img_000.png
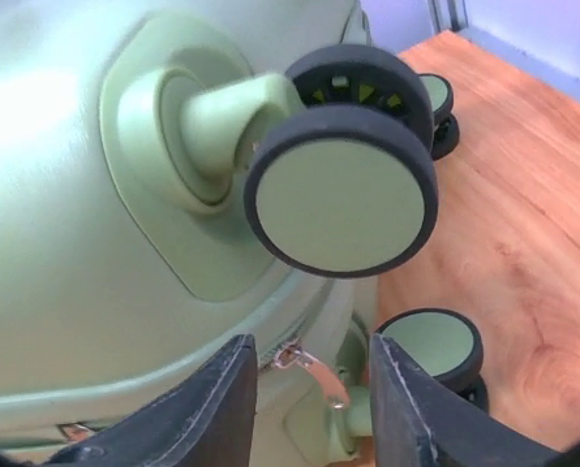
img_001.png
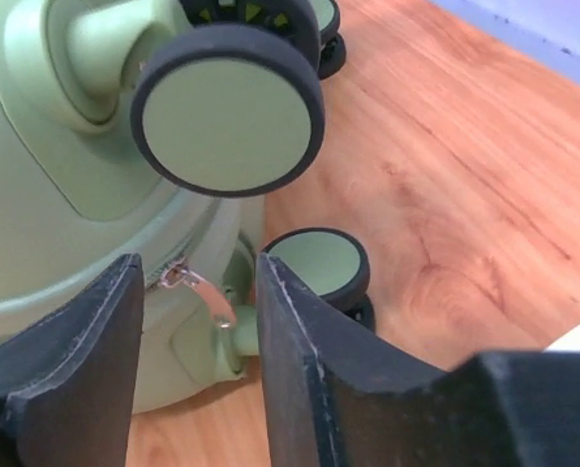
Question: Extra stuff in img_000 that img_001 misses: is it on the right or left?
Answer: left

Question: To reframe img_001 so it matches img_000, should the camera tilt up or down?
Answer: up

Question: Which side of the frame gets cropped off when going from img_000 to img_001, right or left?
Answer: left

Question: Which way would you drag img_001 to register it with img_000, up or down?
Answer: down

